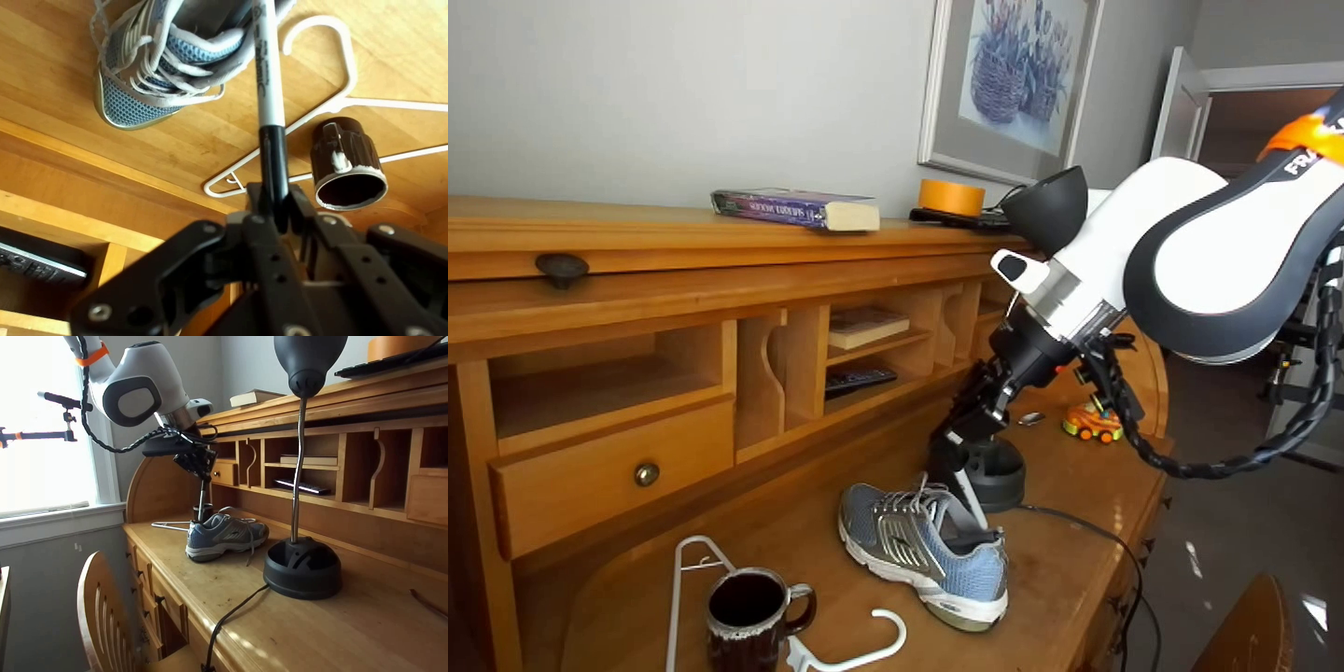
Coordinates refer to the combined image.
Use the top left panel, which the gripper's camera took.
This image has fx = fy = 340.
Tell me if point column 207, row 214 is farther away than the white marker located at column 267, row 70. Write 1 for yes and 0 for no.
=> 1
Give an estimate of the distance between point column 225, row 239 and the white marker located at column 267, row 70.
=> 8.7 centimetres
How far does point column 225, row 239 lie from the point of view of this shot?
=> 12.1 centimetres
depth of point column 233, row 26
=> 23.2 centimetres
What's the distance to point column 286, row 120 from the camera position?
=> 41.0 centimetres
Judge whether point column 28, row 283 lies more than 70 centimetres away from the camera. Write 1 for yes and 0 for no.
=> 0
